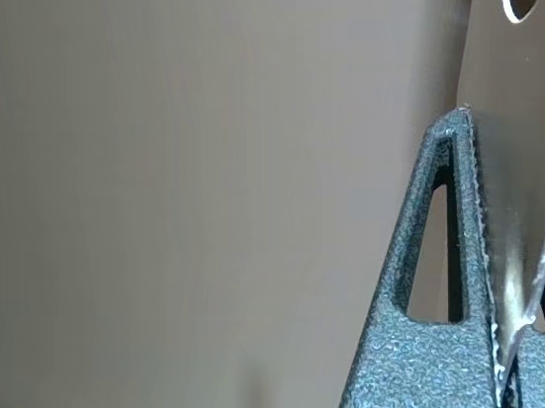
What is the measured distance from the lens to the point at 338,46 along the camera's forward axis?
34.8cm

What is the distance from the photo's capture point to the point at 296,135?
16.10 inches

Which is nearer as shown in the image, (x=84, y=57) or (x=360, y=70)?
(x=360, y=70)

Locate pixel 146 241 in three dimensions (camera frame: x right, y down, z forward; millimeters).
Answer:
(-104, 31, 594)

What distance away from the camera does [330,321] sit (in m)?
0.514

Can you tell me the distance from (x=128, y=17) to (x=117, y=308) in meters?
0.364

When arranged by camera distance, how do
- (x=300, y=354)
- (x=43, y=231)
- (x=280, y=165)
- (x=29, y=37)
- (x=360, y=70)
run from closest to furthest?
(x=360, y=70) < (x=280, y=165) < (x=29, y=37) < (x=300, y=354) < (x=43, y=231)

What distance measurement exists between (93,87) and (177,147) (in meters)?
0.076

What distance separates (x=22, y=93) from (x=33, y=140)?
50 mm

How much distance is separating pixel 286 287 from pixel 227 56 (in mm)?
198

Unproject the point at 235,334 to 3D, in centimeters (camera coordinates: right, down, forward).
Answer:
(-2.9, 11.7, 60.8)

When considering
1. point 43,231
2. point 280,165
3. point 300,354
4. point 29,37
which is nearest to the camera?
point 280,165

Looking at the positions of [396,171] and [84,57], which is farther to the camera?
[84,57]

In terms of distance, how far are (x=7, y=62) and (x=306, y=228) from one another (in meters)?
0.271

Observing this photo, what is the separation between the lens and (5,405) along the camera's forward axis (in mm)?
1176

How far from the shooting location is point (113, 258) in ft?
2.131

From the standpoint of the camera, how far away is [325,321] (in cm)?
51.8

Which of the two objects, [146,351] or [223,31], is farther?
[146,351]

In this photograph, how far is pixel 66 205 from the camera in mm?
634

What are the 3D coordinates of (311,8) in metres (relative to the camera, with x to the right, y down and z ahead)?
(0.021, -0.105, 0.343)

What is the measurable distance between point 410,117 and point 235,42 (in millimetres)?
116

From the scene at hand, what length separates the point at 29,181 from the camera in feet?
2.108

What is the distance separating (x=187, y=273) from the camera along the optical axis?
23.19 inches
